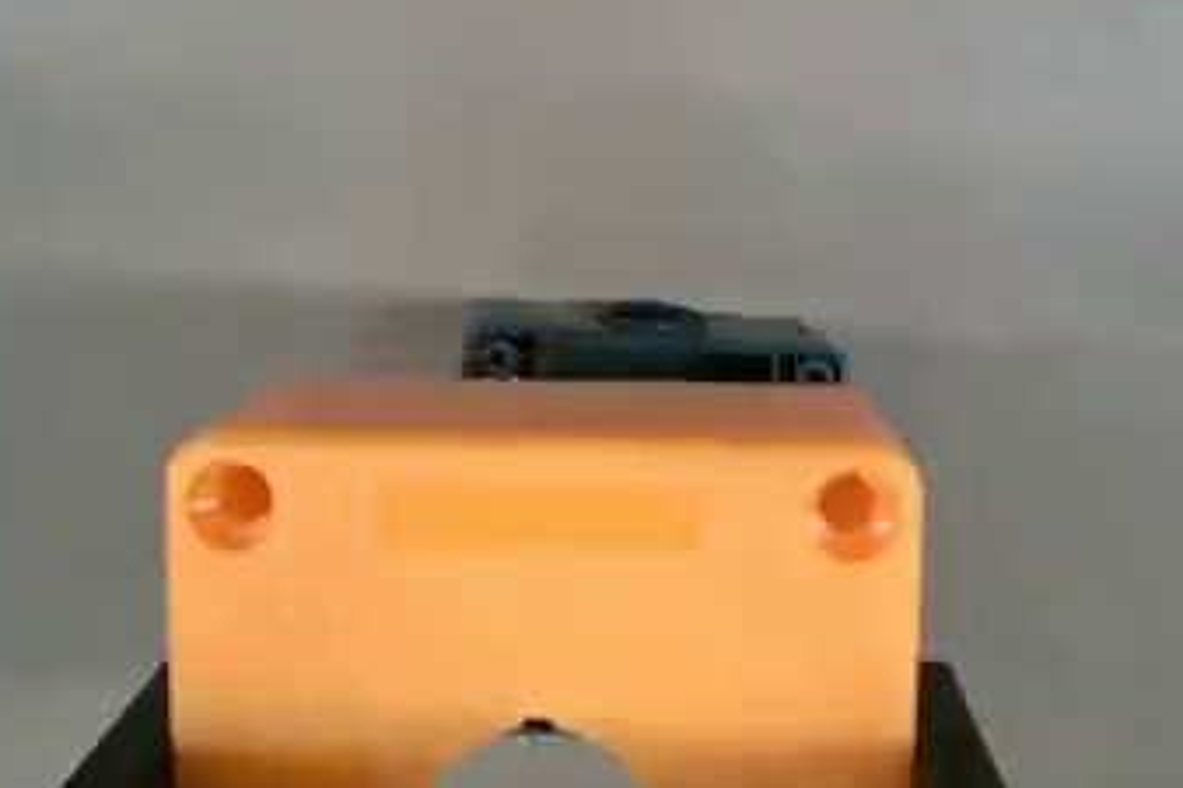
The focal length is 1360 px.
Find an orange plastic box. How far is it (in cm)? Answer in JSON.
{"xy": [666, 572], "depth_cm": 12.4}
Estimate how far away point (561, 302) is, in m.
0.268
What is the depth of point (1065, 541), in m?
0.283
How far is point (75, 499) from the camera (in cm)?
26.7
